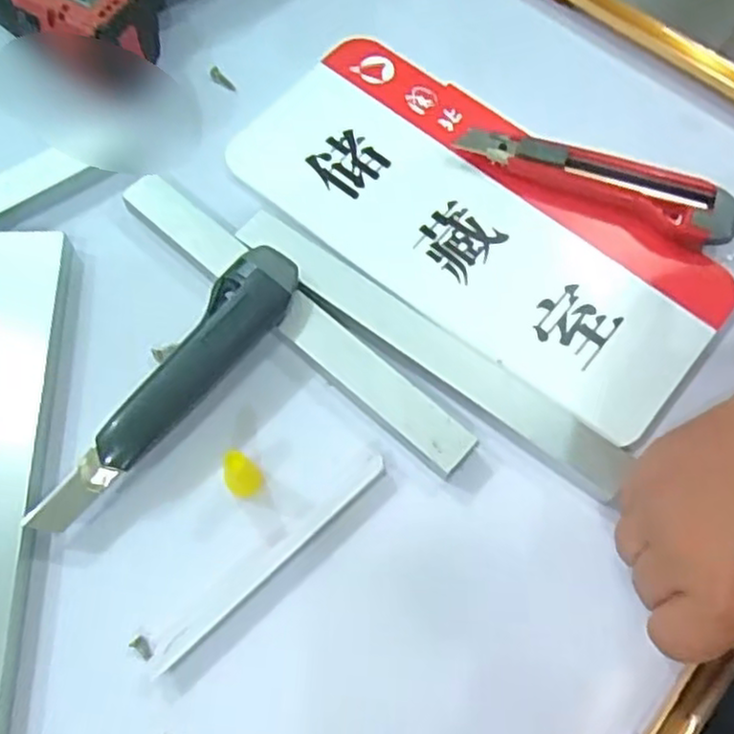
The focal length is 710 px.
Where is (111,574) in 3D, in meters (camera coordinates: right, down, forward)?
(-0.126, 0.102, 0.350)

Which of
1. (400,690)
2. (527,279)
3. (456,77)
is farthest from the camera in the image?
(456,77)

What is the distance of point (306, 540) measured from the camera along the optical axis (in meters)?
0.358

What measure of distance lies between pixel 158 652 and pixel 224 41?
379 millimetres

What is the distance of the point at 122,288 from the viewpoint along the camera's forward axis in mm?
415

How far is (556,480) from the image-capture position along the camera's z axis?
0.366 m

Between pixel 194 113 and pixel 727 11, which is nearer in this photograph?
pixel 194 113

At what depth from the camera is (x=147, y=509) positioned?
362 millimetres

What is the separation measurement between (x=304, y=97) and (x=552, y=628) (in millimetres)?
351

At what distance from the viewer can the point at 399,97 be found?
0.468 metres

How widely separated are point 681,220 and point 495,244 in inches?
4.29

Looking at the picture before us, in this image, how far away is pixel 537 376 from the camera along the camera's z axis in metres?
0.389

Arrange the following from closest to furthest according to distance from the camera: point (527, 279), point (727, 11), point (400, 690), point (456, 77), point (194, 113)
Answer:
point (400, 690), point (527, 279), point (194, 113), point (456, 77), point (727, 11)

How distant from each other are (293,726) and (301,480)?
0.378 ft

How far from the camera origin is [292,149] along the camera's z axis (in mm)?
445

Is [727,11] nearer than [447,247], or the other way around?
[447,247]

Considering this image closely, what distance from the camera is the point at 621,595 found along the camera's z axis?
345mm

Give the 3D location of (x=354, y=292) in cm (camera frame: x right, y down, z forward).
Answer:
(-0.7, -4.1, 39.8)

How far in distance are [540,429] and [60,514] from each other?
247 millimetres

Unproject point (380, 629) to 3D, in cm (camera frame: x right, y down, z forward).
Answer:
(0.6, 12.7, 34.4)

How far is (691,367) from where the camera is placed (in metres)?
0.395

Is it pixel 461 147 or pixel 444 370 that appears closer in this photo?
pixel 444 370

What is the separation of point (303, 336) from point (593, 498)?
17.2 centimetres
